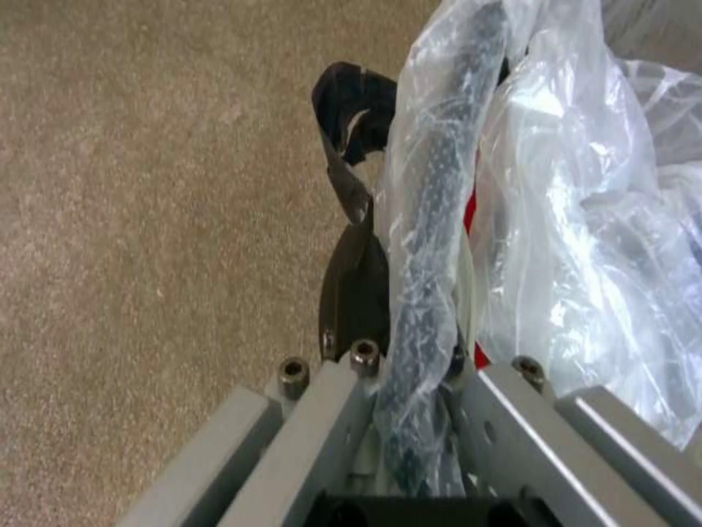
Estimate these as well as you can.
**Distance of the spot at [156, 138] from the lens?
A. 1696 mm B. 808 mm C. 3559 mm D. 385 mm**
D

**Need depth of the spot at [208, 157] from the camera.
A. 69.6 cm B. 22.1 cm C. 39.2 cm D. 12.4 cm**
C

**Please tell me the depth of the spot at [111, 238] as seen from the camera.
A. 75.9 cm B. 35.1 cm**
B

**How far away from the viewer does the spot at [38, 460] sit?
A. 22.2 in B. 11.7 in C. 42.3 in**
B

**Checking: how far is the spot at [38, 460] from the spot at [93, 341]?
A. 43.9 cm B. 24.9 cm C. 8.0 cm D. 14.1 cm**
C

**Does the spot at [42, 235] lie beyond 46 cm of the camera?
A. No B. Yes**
A

